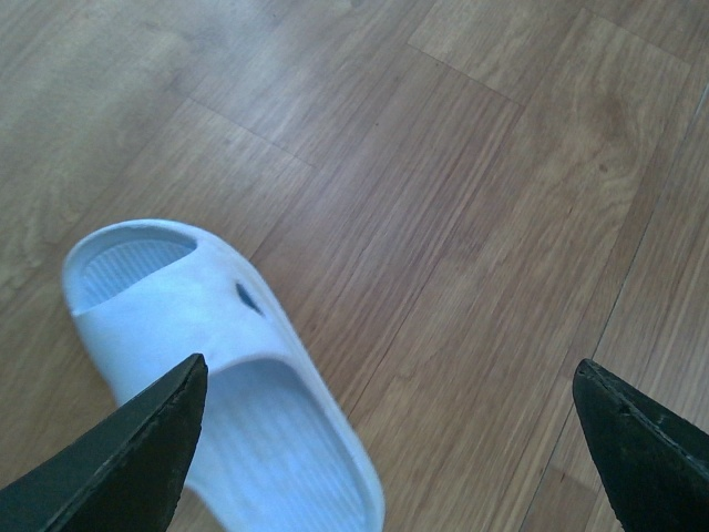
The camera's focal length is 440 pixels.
### left or right to line up w/ the pale blue slipper seen at [178, 321]?
From what I can see, left.

### how much further forward from the gripper tips to the pale blue slipper seen at [178, 321]
10.2 cm or so.

